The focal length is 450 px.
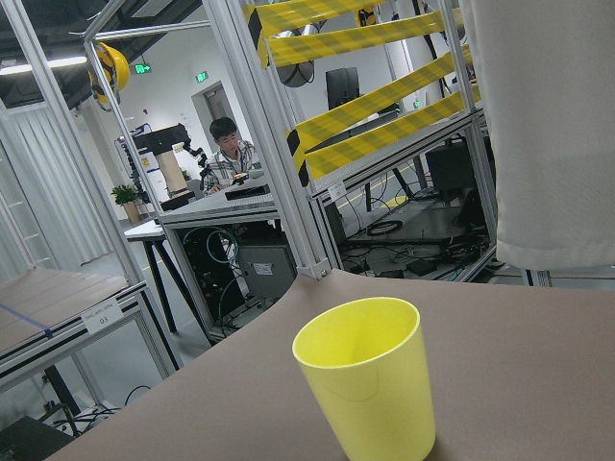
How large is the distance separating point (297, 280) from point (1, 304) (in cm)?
123.8

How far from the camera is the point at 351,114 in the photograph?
1644 mm

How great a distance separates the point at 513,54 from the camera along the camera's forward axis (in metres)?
0.85

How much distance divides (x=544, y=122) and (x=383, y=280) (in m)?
0.57

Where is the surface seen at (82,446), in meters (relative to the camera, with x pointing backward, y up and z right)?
(-0.416, -0.200, -0.211)

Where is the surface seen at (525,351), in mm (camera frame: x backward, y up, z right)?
(-338, -91, 165)

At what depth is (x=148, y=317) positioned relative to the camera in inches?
42.23

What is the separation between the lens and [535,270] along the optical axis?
3.251 feet

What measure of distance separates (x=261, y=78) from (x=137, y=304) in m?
0.71

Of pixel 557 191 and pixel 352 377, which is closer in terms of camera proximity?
pixel 352 377

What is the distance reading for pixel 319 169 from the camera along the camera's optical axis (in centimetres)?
152.1

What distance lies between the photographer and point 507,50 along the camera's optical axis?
858 millimetres

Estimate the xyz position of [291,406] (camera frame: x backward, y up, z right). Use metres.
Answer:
(-0.371, -0.145, -0.013)

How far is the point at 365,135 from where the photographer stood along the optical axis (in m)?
1.70

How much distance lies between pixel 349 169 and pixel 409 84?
54.3 cm

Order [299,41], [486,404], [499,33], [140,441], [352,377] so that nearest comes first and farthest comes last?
[352,377], [486,404], [140,441], [499,33], [299,41]

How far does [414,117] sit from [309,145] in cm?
65.6

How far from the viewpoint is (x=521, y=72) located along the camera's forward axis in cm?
86.1

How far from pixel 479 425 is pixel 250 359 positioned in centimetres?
25.1

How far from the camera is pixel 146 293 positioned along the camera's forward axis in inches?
42.33

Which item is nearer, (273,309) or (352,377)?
(352,377)

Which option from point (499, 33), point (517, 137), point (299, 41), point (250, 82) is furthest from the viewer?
point (299, 41)

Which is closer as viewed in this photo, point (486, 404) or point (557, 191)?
point (486, 404)
